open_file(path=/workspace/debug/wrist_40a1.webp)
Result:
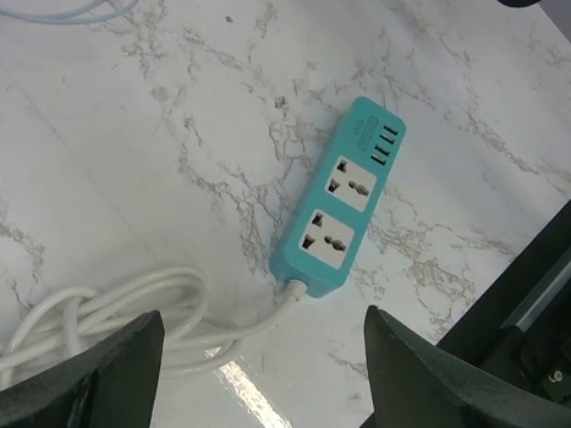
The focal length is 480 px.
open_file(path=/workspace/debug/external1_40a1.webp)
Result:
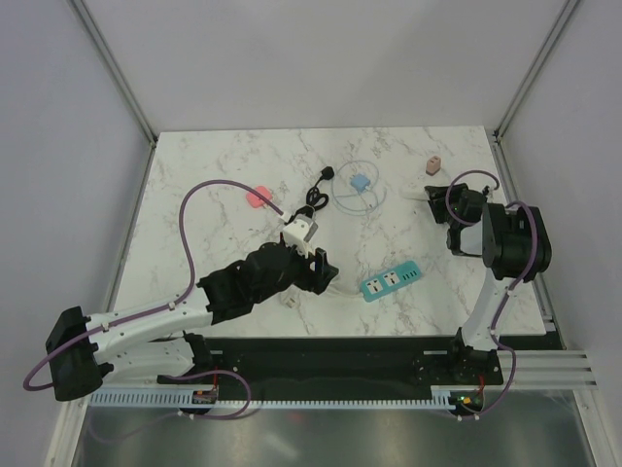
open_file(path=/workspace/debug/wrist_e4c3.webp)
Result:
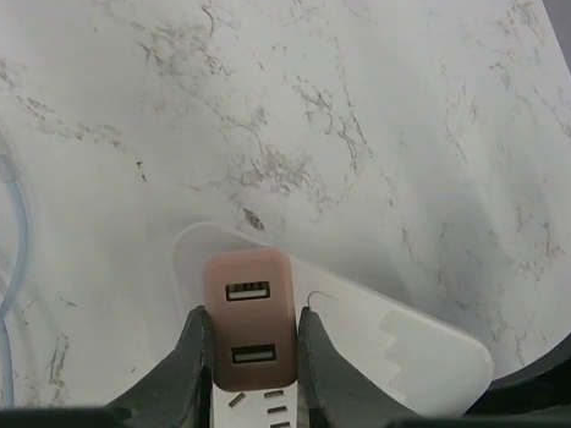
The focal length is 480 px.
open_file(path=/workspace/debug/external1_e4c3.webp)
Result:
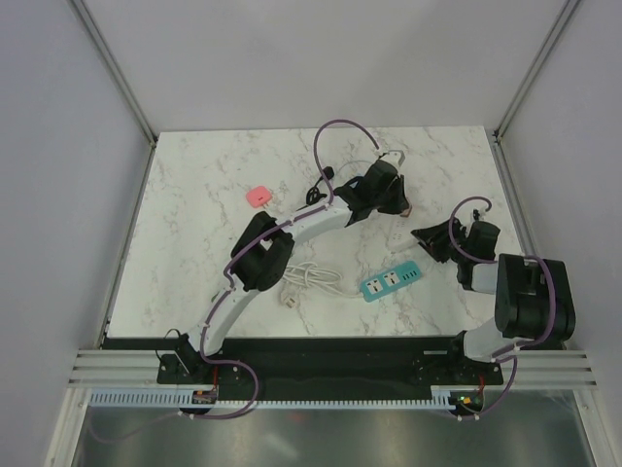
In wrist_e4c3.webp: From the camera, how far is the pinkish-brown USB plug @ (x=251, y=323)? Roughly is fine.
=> 13 cm.
